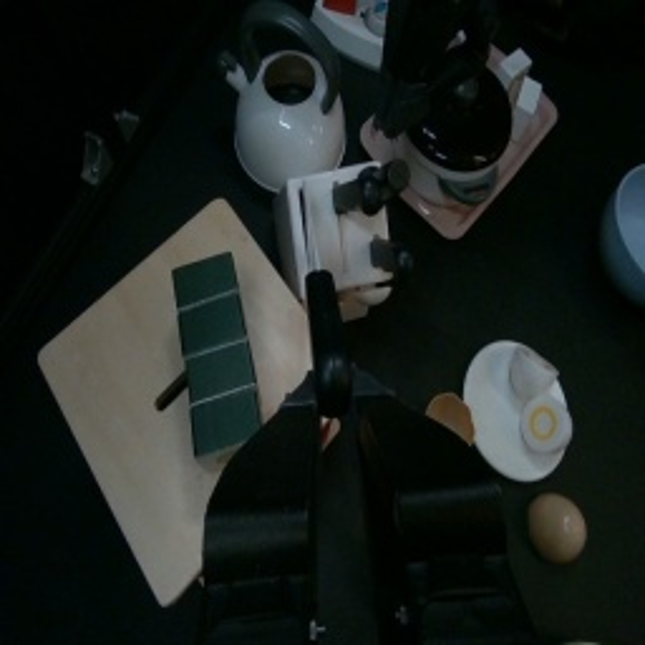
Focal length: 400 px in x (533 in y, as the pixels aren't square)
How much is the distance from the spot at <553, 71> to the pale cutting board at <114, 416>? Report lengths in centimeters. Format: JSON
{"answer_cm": 54.8}
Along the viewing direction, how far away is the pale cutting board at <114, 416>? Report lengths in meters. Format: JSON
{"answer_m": 0.259}
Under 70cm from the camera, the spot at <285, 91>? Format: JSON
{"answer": true}
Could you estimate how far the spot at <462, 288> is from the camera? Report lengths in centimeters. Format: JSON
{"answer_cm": 39.3}
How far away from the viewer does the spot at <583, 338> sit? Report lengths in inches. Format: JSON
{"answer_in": 15.2}
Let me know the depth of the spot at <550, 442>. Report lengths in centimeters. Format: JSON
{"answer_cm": 34.3}
